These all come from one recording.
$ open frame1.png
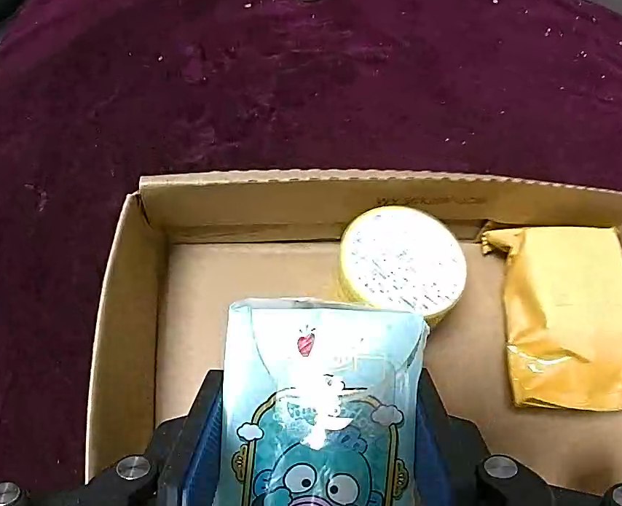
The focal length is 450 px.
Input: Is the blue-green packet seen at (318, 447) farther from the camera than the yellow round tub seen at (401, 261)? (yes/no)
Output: No.
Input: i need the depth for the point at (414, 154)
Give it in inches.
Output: 7.8
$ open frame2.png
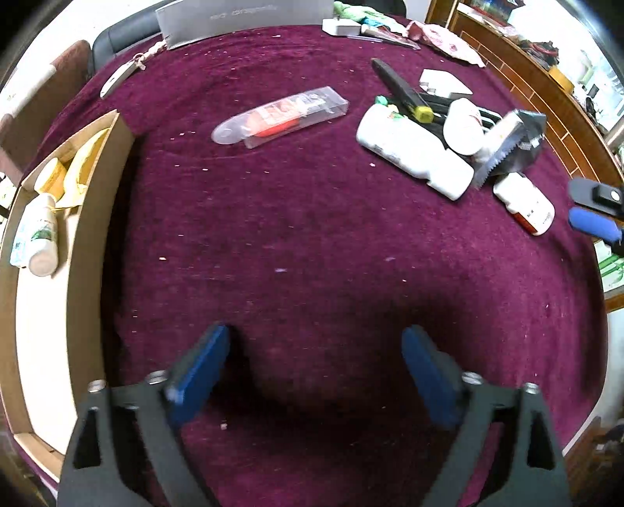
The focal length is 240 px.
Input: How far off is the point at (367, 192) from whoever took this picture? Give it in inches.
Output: 5.8
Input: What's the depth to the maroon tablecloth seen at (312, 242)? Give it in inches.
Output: 5.3
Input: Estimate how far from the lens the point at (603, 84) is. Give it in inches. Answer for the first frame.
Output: 10.2
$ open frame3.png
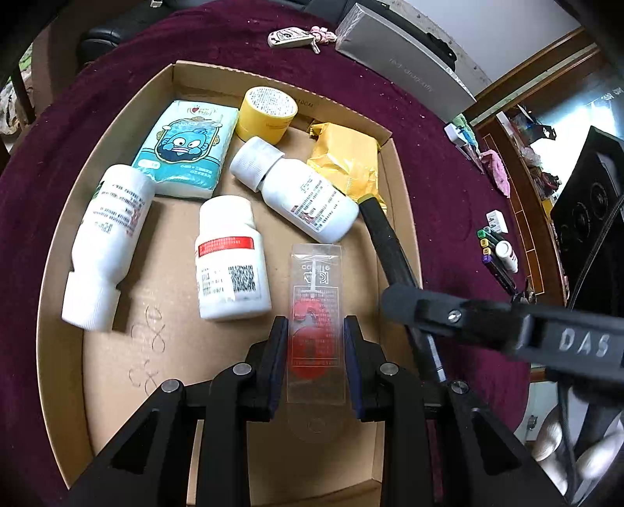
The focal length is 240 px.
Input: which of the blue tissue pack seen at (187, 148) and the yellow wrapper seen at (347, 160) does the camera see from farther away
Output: yellow wrapper
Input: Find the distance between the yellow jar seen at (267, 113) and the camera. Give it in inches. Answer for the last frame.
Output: 5.3
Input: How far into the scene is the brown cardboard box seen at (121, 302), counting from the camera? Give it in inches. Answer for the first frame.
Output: 4.9
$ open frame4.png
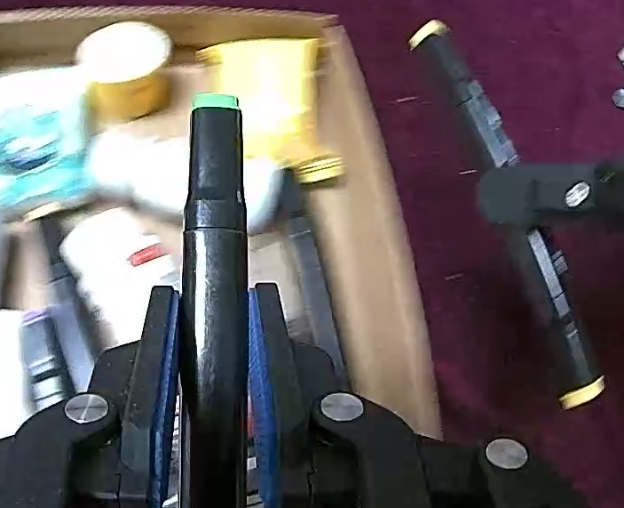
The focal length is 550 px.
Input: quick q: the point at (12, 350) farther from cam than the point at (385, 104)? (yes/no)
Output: No.
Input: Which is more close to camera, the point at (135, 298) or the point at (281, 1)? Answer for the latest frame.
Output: point at (135, 298)
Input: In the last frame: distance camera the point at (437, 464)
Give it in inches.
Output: 3.1
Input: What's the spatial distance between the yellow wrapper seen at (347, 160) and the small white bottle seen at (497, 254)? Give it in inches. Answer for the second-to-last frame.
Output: 12.0
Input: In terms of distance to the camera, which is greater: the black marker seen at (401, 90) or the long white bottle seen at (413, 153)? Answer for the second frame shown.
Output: black marker
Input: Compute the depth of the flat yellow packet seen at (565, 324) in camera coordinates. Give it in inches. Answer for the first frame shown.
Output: 5.4
